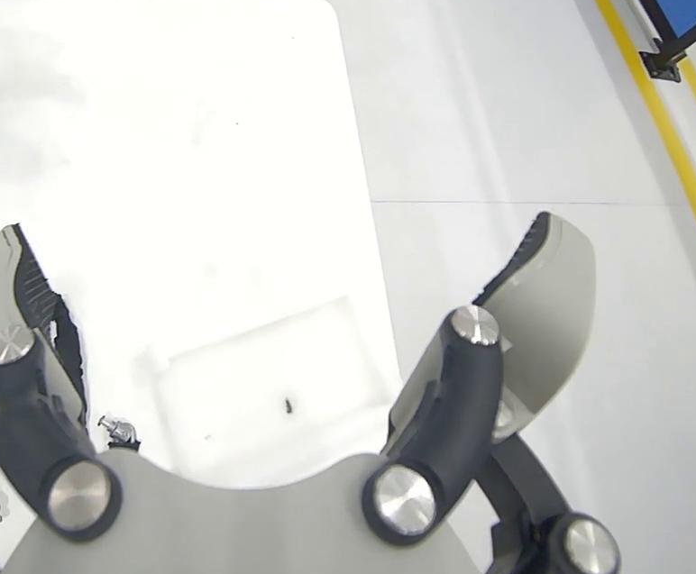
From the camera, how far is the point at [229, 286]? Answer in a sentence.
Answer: The point at [229, 286] is at a depth of 51.3 cm.
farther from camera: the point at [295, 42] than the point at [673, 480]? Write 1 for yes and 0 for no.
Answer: 0
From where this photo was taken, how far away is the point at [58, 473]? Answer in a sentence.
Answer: The range from the camera to the point at [58, 473] is 6.1 cm.
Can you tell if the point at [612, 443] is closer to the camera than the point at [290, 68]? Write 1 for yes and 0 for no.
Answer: 0
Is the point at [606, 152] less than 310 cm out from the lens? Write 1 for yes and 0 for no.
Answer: 1
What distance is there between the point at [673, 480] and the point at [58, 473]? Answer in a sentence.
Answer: The real-world distance between the point at [673, 480] and the point at [58, 473] is approximately 174.0 cm.
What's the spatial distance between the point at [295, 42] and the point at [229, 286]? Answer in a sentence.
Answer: In the real scene, the point at [295, 42] and the point at [229, 286] are separated by 39.2 cm, point to point.
